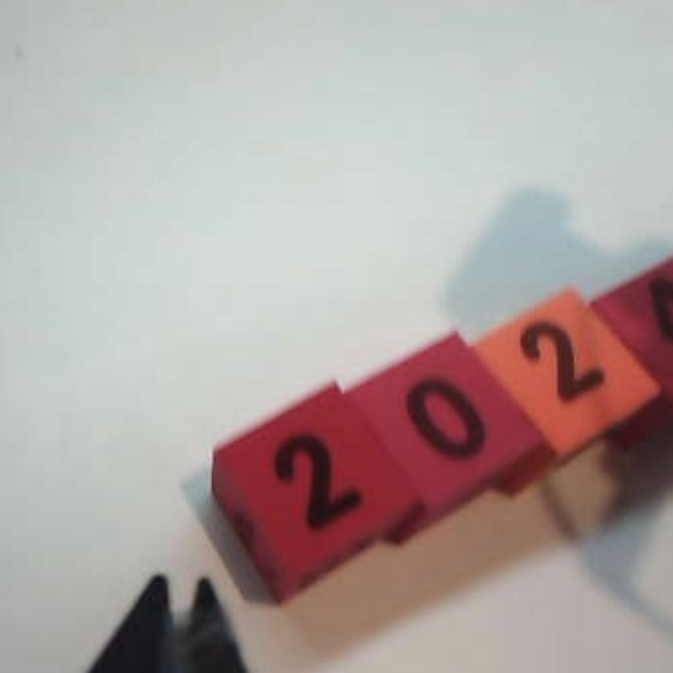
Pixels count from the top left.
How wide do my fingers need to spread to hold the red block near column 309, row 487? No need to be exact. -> 6 cm
